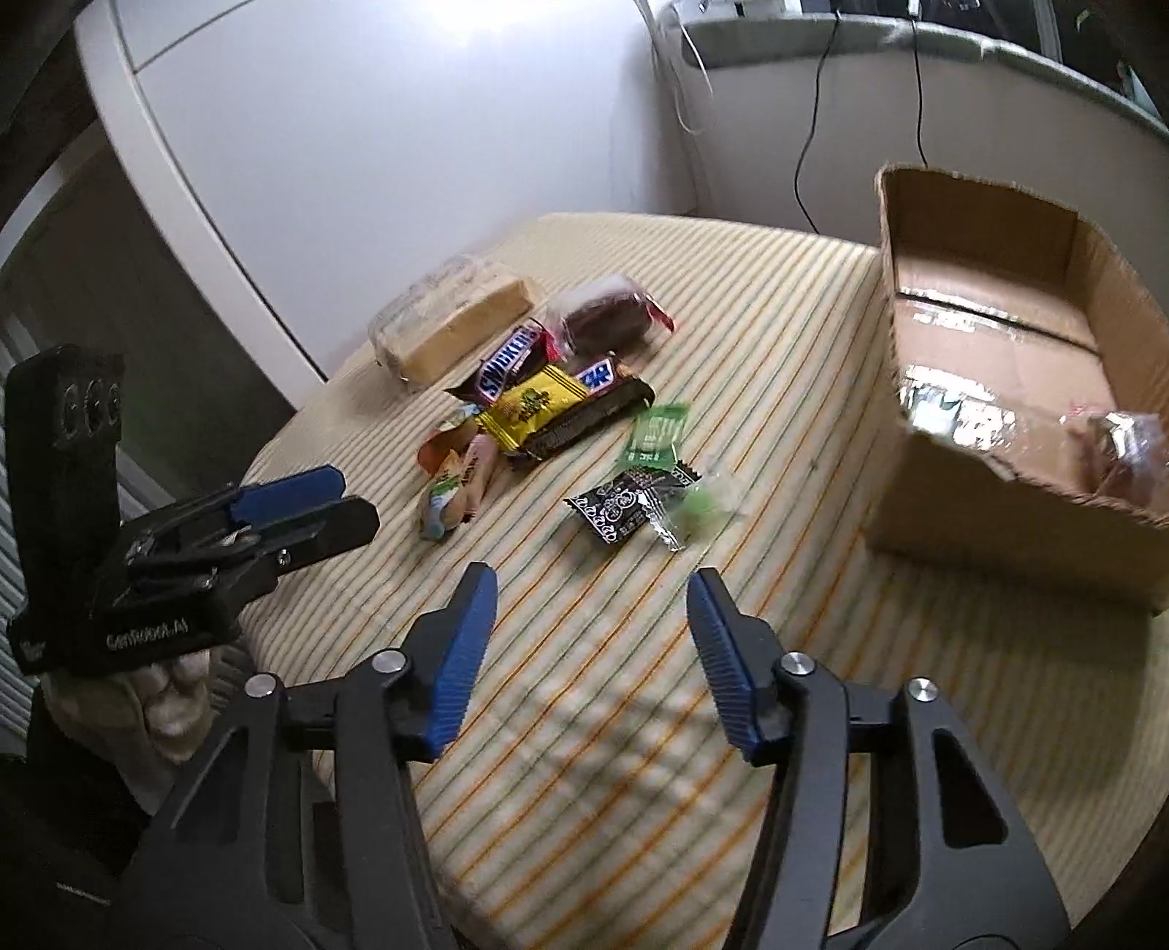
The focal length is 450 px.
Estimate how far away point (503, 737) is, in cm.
13.2
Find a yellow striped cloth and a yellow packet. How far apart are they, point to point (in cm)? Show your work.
Yellow striped cloth: pixel (590, 810), depth: about 11.0 cm
Yellow packet: pixel (541, 397), depth: about 20.0 cm
Offset in the image plane: about 13.9 cm
Depth offset = 20.0 - 11.0 = 9.0 cm
Total distance = sqrt(offset in the image plane^2 + depth offset^2) = sqrt(13.9^2 + 9.0^2) = 16.6 cm
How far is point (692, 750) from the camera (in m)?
0.114
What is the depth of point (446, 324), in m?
0.275
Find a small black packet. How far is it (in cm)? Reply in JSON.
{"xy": [611, 506], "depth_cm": 17.2}
